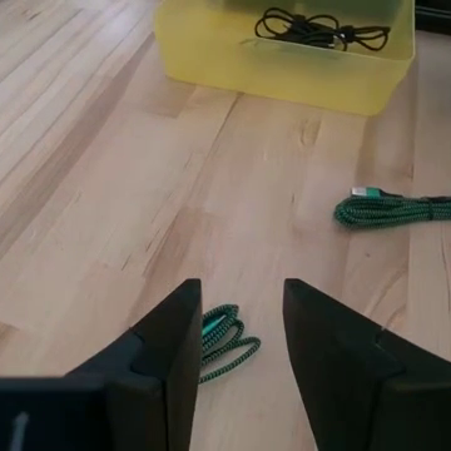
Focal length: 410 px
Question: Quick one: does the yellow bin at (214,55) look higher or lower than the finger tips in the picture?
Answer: Higher

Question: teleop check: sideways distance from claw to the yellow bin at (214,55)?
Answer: 0.5 cm to the left

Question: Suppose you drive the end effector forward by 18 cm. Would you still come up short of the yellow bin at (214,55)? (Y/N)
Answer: Y

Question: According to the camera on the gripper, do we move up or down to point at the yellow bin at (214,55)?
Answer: Up

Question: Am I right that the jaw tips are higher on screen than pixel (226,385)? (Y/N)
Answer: Y

